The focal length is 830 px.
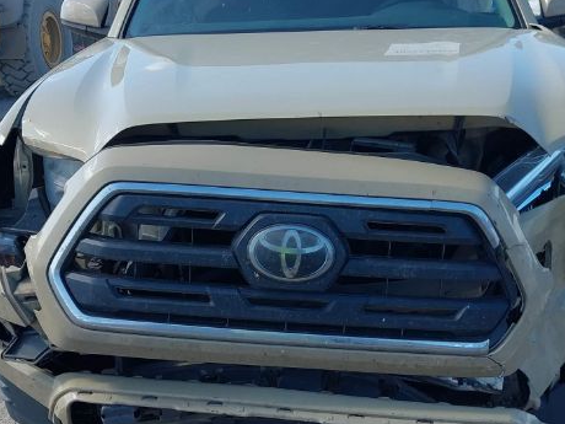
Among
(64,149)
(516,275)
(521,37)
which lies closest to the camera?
(516,275)

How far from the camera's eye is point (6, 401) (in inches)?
99.8

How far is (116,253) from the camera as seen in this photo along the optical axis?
6.65 feet

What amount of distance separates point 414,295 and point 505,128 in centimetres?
60

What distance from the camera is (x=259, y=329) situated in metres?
2.03

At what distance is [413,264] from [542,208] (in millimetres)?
419

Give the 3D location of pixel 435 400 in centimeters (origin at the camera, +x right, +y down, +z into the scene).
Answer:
(40, 48, 215)

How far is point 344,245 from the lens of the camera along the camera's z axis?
197 cm

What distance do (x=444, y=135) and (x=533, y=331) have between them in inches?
24.8

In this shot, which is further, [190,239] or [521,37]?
[521,37]

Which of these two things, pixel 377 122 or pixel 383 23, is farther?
pixel 383 23

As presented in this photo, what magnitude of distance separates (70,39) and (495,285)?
10.2m

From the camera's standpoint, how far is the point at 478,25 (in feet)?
10.9

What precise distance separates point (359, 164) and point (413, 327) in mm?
415

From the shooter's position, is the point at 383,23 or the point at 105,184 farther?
the point at 383,23

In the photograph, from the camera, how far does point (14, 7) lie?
367 inches

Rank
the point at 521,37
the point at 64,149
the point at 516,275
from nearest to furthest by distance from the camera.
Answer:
the point at 516,275, the point at 64,149, the point at 521,37

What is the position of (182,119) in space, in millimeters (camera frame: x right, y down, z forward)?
(-262, -242, 2178)

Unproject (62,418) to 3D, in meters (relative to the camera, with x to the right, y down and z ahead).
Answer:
(-0.58, 0.54, 2.21)

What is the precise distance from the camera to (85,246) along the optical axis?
2.05 metres

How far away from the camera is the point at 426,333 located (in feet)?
6.58

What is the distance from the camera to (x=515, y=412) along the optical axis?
2.03 m

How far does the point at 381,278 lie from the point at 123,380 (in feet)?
2.36
